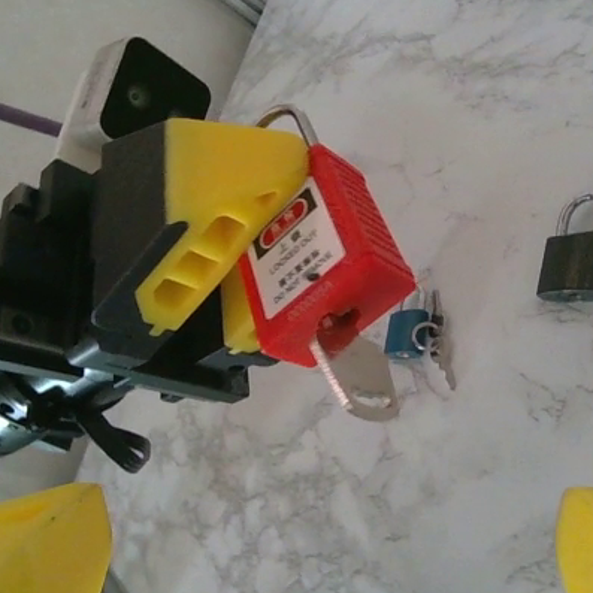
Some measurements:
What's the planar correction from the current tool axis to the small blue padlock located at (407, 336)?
Right 3.9 cm, down 8.2 cm
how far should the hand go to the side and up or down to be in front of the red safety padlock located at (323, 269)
Left 0.2 cm, up 1.8 cm
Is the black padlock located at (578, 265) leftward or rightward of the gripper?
Right
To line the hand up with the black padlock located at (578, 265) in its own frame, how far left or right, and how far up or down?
Right 10.2 cm, down 2.1 cm
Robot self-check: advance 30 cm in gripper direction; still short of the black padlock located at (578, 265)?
No
